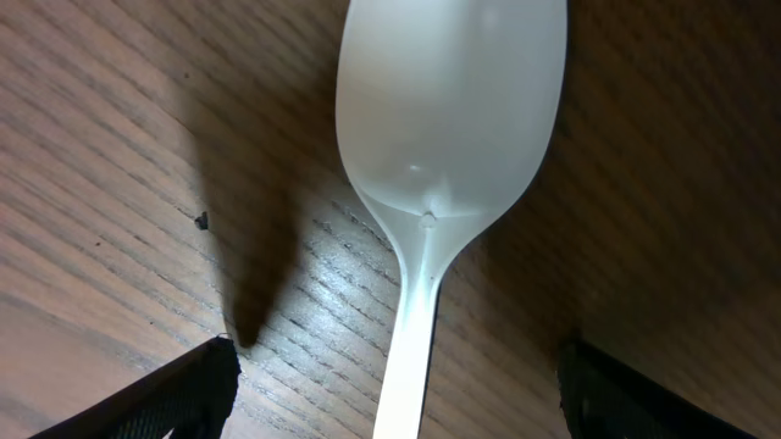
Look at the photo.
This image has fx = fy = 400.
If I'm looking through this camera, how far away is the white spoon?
Looks like 6.5 centimetres.

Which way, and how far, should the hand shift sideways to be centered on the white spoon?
Should be 1.1 centimetres to the right.

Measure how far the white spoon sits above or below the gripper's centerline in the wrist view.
Approximately 6.7 centimetres up.

